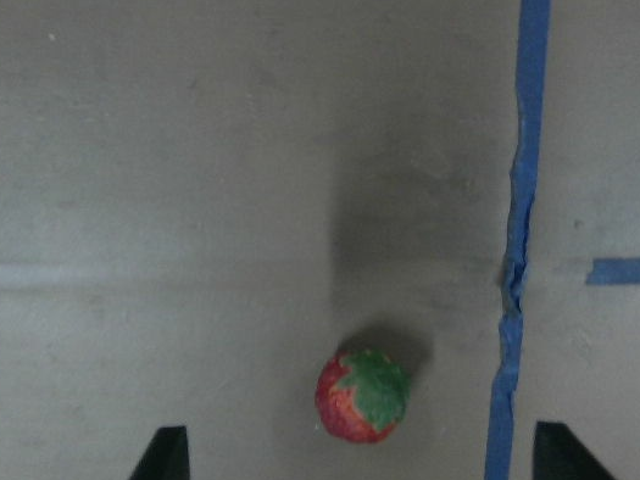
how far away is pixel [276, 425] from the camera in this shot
Its depth is about 8.7 inches.

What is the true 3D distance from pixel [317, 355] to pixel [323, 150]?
roughly 3.0 inches

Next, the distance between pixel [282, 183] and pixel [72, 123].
Roughly 2.9 inches in a straight line.

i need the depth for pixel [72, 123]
I'd estimate 7.4 inches.

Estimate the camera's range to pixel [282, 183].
It's roughly 7.7 inches from the lens.

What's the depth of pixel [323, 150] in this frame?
Pixel [323, 150] sits about 7.6 inches away.

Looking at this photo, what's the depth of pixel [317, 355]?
8.4 inches.

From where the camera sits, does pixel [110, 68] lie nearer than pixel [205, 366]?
Yes

